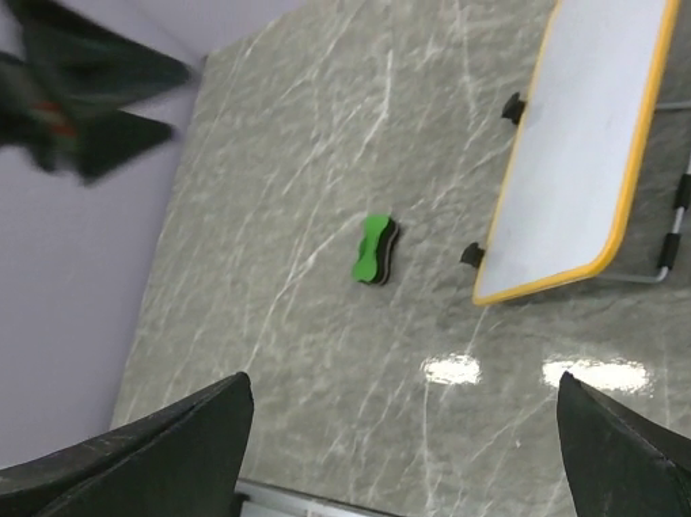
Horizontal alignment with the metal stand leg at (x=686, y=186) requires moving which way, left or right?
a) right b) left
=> a
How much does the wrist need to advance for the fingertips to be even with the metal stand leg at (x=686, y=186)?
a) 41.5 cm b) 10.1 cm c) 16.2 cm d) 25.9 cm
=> d
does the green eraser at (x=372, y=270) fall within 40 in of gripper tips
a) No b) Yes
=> b
